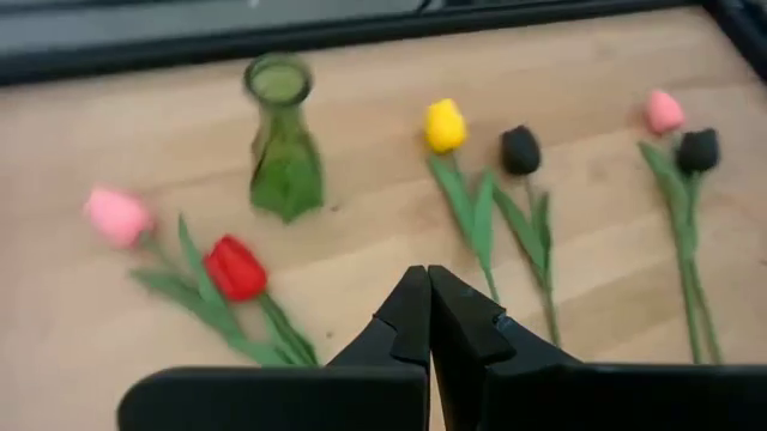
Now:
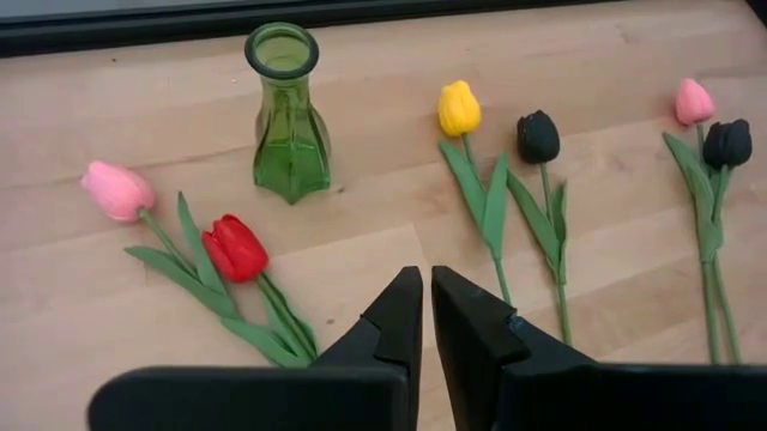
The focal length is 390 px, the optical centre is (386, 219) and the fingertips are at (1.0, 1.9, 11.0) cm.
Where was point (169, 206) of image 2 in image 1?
[170, 229]
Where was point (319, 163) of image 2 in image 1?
[313, 184]
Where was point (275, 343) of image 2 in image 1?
[277, 357]
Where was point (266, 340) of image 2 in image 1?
[269, 355]
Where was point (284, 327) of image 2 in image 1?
[284, 342]
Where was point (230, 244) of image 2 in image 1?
[230, 264]
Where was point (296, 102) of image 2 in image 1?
[292, 127]
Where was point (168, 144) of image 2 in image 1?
[167, 168]
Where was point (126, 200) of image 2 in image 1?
[127, 225]
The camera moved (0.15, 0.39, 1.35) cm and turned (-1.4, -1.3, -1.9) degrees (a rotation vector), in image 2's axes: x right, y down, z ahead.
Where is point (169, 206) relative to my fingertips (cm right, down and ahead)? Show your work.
Match in image 1: (170, 229)
Lens distortion: small
Corrected for the turn = (170, 229) rotated by (1.4, 1.3, 1.9) degrees = (181, 212)
Parallax in x = 181 − 169 = 12 px
Pixels from centre = 181 − 386 = -205 px
Depth = (focal length × move right − pixels from centre × move ahead) ÷ parallax = (390 × 0.15 − (-205) × 1.35) ÷ 12 = (58.5 − (-276.75)) ÷ 12 = 335.25 ÷ 12 = 27.9 cm
Right of the camera = (x − centre x) × depth ÷ focal length = (169 − 386) × 27.9 ÷ 390 = -15.5 cm
Down from the camera = (y − centre y) × depth ÷ focal length = (206 − 219) × 27.9 ÷ 390 = -0.9 cm
From the fingertips = (right, down, depth) − fingertips = (-15.5, -0.9, 27.9) − (1.0, 1.9, 11.0) = (-16.5, -2.8, 16.9) cm
Would closing now pinch that exact spot? no
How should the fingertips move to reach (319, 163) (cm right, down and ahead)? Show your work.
Match in image 1: (313, 184)
Lens distortion: small
Corrected for the turn = (313, 184) rotated by (1.4, 1.3, 1.9) degrees = (323, 172)
Parallax in y = 172 − 163 = 9 px, too small to triangulate
Estimated depth ≈ 27.3 cm
Right of the camera = (x − centre x) × depth ÷ focal length = (319 − 386) × 27.3 ÷ 390 = -4.7 cm
Down from the camera = (y − centre y) × depth ÷ focal length = (163 − 219) × 27.3 ÷ 390 = -3.9 cm
From the fingertips = (right, down, depth) − fingertips = (-4.7, -3.9, 27.3) − (1.0, 1.9, 11.0) = (-5.7, -5.8, 16.3) cm
Would closing now pinch that exact spot? no
